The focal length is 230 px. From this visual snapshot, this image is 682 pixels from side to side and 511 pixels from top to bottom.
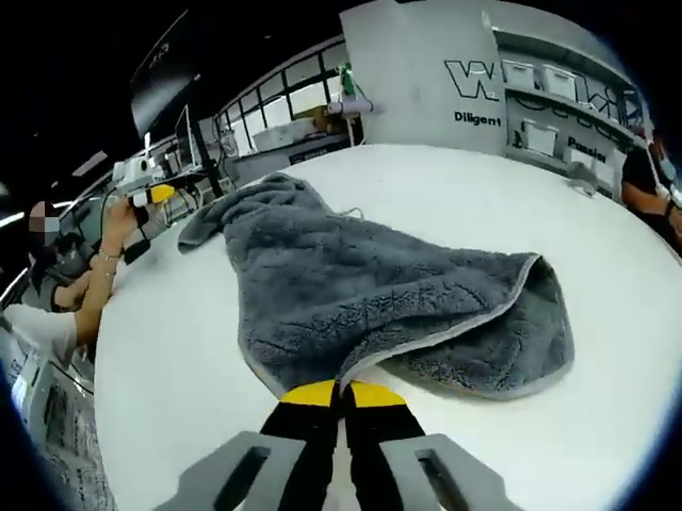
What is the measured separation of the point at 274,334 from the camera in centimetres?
14.0

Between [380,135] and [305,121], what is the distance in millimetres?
906

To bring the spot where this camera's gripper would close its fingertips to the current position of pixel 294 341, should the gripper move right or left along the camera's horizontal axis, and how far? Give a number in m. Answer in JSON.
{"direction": "left", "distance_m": 0.042}

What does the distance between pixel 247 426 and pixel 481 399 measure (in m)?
0.143

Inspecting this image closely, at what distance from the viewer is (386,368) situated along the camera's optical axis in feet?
0.423

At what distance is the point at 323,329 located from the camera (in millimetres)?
133

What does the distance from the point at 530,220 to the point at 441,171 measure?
0.269 meters

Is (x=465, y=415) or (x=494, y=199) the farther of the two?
(x=494, y=199)

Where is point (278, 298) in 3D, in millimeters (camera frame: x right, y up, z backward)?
(-50, -19, -171)

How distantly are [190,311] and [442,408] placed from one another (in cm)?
25.1

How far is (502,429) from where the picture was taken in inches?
3.10

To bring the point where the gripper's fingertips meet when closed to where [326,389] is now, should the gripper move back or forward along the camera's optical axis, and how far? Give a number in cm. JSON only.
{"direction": "back", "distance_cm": 3.5}

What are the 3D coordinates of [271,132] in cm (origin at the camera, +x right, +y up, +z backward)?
(-71.3, 142.6, -184.6)

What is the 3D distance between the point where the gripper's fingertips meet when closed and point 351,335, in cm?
2.0

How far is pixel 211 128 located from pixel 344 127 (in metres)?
5.395

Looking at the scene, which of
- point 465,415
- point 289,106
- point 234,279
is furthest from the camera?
point 289,106

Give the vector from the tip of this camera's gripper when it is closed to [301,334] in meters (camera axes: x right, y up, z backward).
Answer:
(-0.037, 0.018, -0.008)

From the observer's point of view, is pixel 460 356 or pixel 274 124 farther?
pixel 274 124

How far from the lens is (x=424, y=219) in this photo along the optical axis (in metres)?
0.273

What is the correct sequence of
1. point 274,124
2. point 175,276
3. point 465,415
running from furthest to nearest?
1. point 274,124
2. point 175,276
3. point 465,415

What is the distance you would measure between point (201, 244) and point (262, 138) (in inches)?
90.69

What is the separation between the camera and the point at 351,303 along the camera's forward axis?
0.132 m

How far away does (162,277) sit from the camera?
286 millimetres

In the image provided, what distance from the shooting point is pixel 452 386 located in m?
0.110

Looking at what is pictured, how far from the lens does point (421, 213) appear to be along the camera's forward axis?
0.946 feet

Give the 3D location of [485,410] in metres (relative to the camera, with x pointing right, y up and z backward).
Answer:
(0.082, -0.078, -0.092)

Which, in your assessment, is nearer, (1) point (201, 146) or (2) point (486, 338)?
(2) point (486, 338)
